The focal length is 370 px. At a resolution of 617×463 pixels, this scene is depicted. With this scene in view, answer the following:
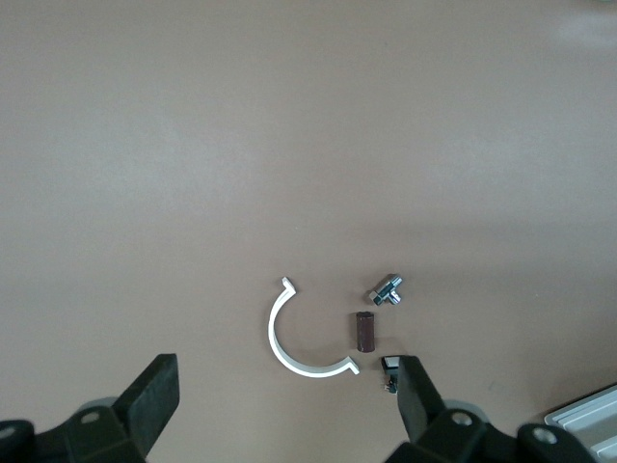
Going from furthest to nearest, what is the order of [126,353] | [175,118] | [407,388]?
[126,353]
[175,118]
[407,388]

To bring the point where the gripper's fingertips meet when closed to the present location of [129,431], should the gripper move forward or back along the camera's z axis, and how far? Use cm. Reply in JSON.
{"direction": "back", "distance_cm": 4.8}

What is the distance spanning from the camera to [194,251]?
0.603 metres

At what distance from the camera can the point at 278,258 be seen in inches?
24.05

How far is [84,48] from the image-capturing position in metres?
0.560

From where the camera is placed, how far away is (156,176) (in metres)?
0.587

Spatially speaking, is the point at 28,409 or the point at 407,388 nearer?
the point at 407,388

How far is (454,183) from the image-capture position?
23.99 inches

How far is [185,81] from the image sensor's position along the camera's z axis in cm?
57.2

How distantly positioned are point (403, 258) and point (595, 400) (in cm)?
42.2

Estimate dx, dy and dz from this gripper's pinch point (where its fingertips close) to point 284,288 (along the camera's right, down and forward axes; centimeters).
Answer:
(-3.4, 2.6, 45.3)

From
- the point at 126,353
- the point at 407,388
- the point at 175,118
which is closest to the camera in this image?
the point at 407,388

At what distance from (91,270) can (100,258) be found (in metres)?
0.026

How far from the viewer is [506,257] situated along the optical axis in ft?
2.061

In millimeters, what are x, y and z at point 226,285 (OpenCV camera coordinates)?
(-140, 81, 612)

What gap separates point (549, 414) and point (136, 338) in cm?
73.5

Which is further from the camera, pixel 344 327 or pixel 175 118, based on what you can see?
pixel 344 327

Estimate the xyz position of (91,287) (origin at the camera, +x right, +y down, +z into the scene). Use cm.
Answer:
(-35.8, 8.5, 60.3)

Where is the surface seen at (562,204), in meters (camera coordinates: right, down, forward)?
(0.421, -0.051, 0.622)

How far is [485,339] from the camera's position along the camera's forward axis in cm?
64.4

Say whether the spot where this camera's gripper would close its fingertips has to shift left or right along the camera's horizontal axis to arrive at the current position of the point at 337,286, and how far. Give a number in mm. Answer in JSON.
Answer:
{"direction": "right", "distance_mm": 54}

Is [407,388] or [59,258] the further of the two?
[59,258]

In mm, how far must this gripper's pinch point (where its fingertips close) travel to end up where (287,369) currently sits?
499

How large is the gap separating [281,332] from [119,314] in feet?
0.878

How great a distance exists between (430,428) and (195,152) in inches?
21.85

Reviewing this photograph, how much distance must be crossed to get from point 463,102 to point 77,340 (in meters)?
0.738

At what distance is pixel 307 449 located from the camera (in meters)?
0.652
